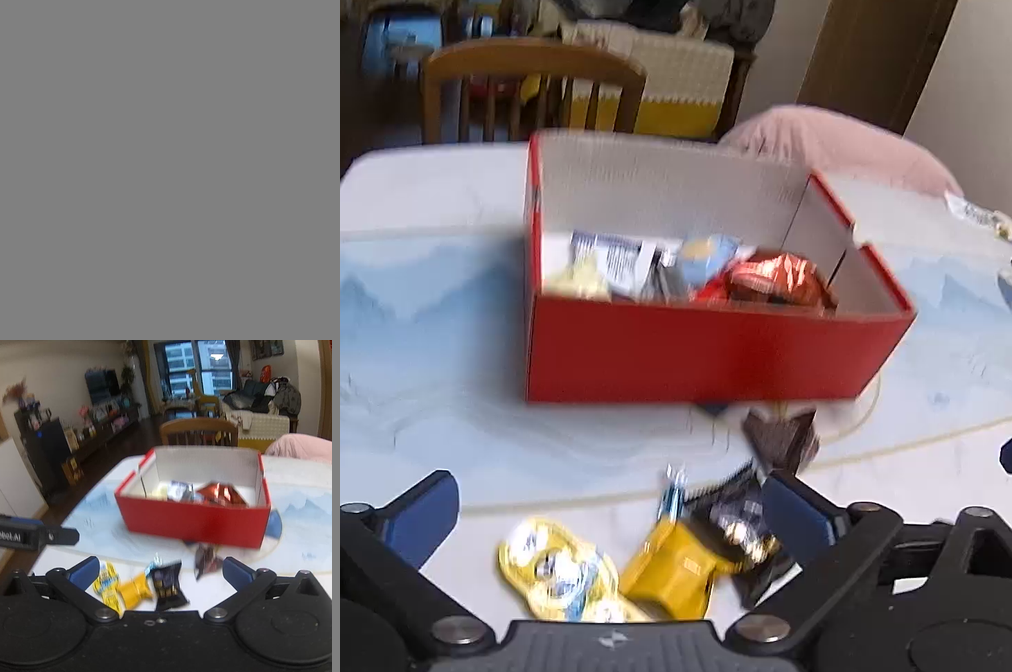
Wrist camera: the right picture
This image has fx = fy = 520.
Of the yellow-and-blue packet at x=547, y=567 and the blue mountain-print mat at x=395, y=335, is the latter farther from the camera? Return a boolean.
true
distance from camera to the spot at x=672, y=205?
49.4 centimetres, roughly.
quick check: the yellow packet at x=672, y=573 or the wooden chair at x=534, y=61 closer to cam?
The yellow packet is closer to the camera.
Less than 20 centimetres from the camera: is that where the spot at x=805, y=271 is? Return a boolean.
false
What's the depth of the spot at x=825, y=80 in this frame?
Estimated at 223.4 centimetres.
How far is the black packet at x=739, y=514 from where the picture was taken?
It's about 30.1 centimetres away.
